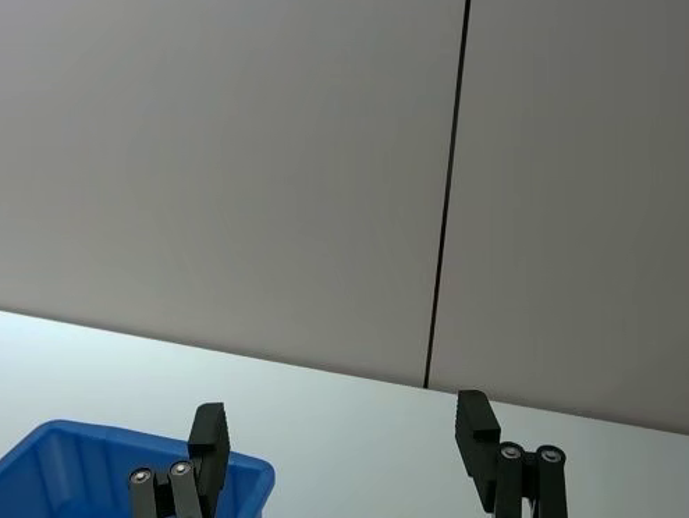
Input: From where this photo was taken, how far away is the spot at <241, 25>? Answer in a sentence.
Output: The spot at <241, 25> lies at roughly 19.7in from the camera.
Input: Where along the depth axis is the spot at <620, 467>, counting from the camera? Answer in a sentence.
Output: The distance between the lens and the spot at <620, 467> is 18.5in.
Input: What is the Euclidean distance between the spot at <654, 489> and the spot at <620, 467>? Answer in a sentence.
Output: The distance from the spot at <654, 489> to the spot at <620, 467> is 1.2in.
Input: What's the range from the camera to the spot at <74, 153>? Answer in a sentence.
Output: The z-distance from the camera to the spot at <74, 153> is 23.5in.
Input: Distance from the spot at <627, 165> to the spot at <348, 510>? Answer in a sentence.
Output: distance from the spot at <348, 510> to the spot at <627, 165> is roughly 14.0in
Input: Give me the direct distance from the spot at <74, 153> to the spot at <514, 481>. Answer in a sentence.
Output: Measured point to point, the spot at <74, 153> and the spot at <514, 481> are 23.6in apart.
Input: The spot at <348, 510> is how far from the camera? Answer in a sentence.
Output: The depth of the spot at <348, 510> is 16.4in.
